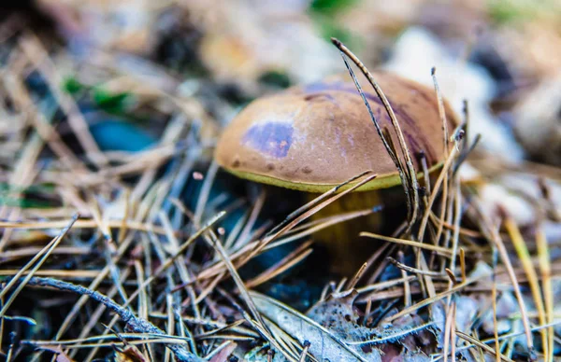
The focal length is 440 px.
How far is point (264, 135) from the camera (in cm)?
10.8
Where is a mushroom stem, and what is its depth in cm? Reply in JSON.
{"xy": [349, 231], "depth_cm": 12.3}
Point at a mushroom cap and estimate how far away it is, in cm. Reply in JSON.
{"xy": [333, 134], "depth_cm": 10.3}
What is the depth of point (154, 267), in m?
0.121
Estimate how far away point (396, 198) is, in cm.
13.7
